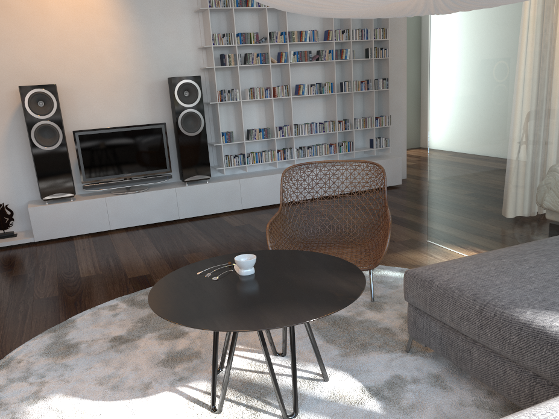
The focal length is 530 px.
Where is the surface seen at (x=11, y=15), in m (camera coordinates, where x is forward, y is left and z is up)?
(4.64, 2.26, 1.63)

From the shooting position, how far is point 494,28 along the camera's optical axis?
3160 millimetres

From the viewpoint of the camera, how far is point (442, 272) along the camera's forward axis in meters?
2.20

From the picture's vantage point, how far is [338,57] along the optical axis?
5.65m

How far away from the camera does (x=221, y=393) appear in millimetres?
2003

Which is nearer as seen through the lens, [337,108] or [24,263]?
[24,263]

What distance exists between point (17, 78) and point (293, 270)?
3713mm

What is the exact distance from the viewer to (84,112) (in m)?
4.99

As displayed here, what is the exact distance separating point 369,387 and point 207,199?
3380mm

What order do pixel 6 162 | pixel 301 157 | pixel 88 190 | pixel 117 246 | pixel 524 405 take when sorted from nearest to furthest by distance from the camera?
pixel 524 405 < pixel 117 246 < pixel 6 162 < pixel 88 190 < pixel 301 157

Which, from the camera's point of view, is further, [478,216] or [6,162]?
[6,162]

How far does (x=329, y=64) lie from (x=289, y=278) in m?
4.07

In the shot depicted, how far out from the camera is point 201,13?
17.2 feet

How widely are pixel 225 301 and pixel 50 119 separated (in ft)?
11.1

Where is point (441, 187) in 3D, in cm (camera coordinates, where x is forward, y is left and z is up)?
(378, -115, 16)

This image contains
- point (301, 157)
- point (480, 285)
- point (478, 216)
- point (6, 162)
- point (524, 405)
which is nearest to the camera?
point (524, 405)

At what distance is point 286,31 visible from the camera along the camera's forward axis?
5.38 m

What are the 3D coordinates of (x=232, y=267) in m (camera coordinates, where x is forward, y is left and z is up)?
(2.28, 0.20, -0.25)

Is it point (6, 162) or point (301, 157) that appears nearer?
point (6, 162)

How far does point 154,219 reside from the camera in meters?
5.06

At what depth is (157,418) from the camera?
2.02 m

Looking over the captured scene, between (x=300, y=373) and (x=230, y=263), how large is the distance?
56 cm

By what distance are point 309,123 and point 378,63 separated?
1.15 metres
